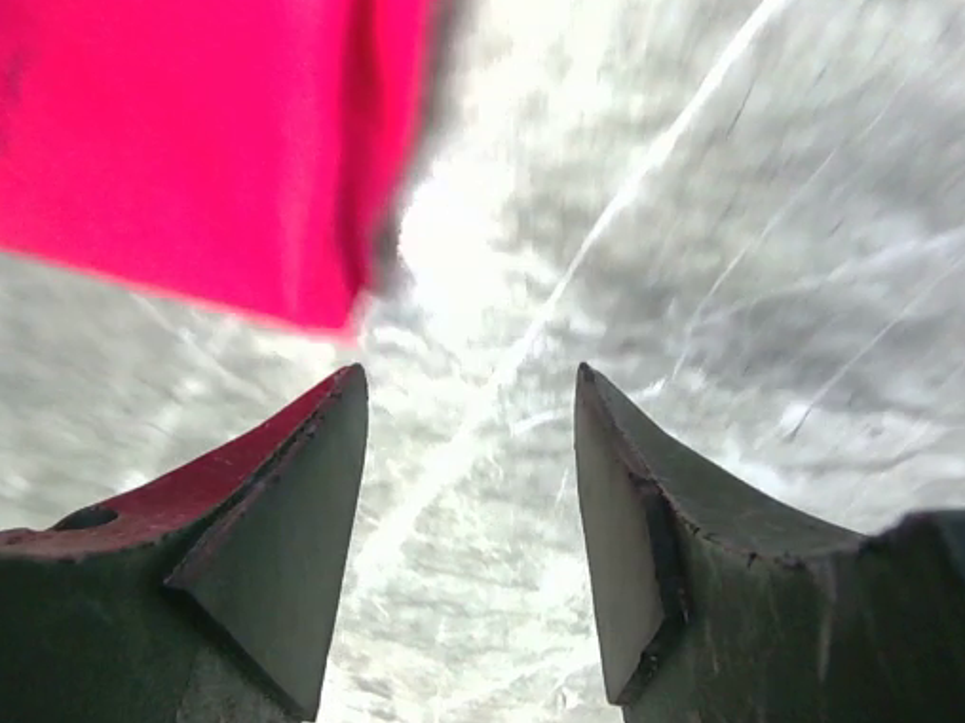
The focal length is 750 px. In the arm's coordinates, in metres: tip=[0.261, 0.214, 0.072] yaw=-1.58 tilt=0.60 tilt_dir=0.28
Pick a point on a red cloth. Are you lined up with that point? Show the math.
Red cloth: pixel (151, 50)
Going straight down, the gripper lands at: (520, 295)
Gap right in the picture ≈ -0.091 m
Gap up in the picture ≈ 0.066 m
Picture right, in the arm's axes = (cos(yaw), sin(yaw)) = (cos(-1.58), sin(-1.58)) = (-0.009, -1.000)
Picture up, in the arm's axes = (-sin(yaw), cos(yaw)) = (1.000, -0.009)
Move = gap right * picture right + gap up * picture up = -0.091 * (-0.009, -1.000) + 0.066 * (1.000, -0.009) = (0.067, 0.090) m
New position = tip + move = (0.261, 0.214) + (0.067, 0.090) = (0.328, 0.304) m
Length of the move = sqrt(0.067^2 + 0.090^2) = 0.112 m
Lined up (within 0.02 m)? 0.112 >= 0.02, so no
